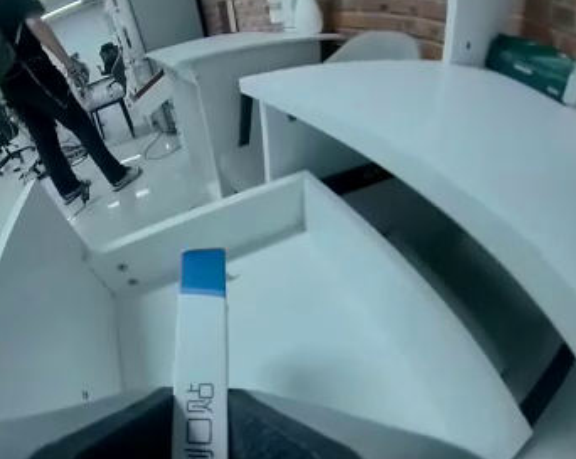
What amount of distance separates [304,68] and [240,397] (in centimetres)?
31.8

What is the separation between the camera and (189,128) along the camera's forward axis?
155.8 centimetres

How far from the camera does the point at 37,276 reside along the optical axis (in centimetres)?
13.2

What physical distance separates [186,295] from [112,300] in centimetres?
24.7

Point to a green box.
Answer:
(531, 64)

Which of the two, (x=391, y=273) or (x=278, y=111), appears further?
(x=278, y=111)

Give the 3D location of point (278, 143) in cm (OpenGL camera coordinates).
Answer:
(-0.8, 10.4, -31.0)

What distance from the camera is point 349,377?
0.238 meters

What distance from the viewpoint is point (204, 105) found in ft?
2.515

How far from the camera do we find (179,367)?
87 millimetres

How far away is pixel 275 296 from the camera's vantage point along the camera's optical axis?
0.296m

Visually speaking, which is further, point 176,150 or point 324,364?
point 176,150

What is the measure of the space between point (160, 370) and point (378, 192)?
0.418 metres

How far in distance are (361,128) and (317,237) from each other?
8.14 inches

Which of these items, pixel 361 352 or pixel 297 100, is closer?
pixel 297 100

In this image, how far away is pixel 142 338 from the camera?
0.243 meters

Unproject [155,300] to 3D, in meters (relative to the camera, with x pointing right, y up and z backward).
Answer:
(-0.162, -0.089, -0.279)

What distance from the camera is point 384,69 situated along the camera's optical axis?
0.930ft
